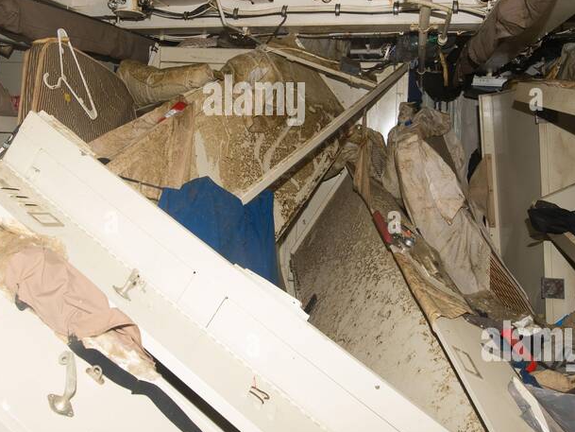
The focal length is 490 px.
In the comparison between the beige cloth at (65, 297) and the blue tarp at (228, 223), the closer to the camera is the beige cloth.
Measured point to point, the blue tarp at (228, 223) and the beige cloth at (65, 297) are 629 mm apart.
